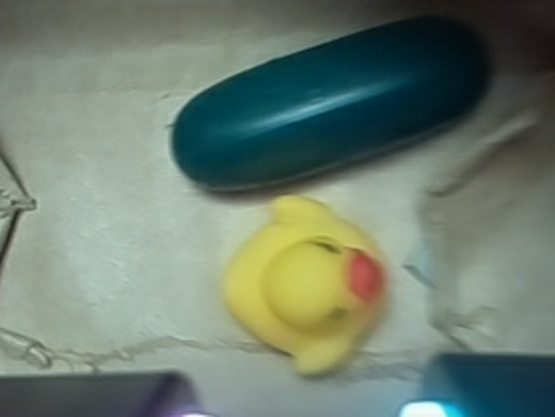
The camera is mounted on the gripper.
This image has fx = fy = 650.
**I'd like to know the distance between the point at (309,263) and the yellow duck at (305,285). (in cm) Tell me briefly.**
Around 0.5 cm.

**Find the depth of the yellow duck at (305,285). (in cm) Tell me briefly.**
13.6 cm.

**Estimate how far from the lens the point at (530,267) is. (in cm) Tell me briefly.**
The camera is 14.5 cm from the point at (530,267).

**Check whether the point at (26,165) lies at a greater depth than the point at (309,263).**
Yes

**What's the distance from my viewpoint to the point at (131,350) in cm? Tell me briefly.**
15.2 cm from the camera.

